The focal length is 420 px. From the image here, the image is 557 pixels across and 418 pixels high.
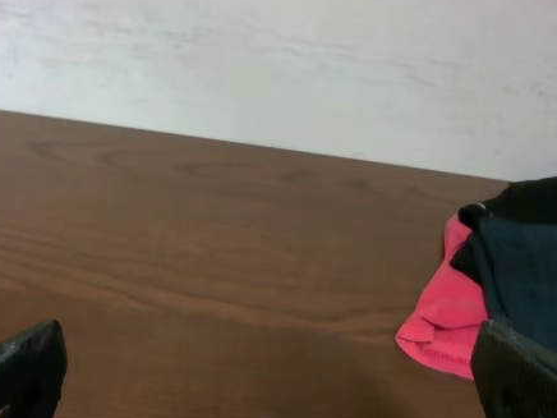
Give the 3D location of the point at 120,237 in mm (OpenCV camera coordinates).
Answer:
(-152, 27, 395)

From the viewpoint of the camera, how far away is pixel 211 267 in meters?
0.376

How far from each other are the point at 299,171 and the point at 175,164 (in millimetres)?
163

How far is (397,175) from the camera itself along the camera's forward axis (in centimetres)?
58.4

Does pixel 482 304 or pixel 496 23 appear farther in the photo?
pixel 496 23

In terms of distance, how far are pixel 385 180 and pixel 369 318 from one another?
0.858 ft

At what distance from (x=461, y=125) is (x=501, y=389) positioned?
0.538 meters

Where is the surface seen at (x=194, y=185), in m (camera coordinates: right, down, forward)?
(-0.100, -0.028, 0.494)

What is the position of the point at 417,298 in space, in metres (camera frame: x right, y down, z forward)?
(0.124, 0.080, 0.376)

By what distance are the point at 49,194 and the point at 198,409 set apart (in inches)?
11.87

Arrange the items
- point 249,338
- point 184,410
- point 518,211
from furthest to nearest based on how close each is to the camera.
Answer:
point 518,211 > point 249,338 > point 184,410

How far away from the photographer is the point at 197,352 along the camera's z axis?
0.980 ft

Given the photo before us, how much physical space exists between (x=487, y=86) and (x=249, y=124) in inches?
12.38

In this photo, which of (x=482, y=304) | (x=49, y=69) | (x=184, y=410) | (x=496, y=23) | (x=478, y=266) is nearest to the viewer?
(x=184, y=410)

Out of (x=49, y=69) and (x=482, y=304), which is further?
(x=49, y=69)

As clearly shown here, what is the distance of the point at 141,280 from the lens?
1.151 ft

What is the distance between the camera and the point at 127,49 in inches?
21.37

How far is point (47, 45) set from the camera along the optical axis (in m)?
0.548

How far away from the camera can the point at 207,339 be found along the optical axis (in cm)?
30.9

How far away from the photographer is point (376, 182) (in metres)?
0.557

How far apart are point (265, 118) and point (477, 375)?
51.3 centimetres

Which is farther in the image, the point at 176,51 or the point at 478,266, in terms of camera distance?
the point at 176,51

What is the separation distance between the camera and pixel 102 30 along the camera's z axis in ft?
1.745
